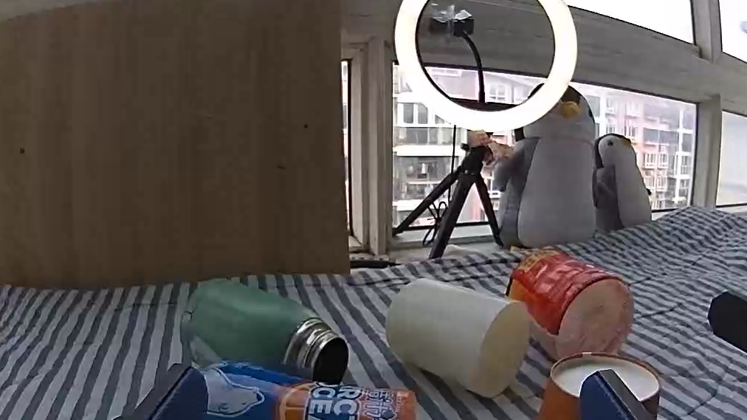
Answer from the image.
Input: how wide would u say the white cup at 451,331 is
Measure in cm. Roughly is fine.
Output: 7 cm.
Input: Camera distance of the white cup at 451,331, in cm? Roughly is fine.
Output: 32 cm.
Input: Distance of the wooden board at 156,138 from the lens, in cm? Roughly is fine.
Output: 53 cm.
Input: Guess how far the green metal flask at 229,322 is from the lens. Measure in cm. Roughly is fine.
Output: 31 cm.
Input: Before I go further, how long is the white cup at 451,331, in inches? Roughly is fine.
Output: 4 in.
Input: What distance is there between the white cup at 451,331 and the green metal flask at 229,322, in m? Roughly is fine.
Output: 0.16 m.
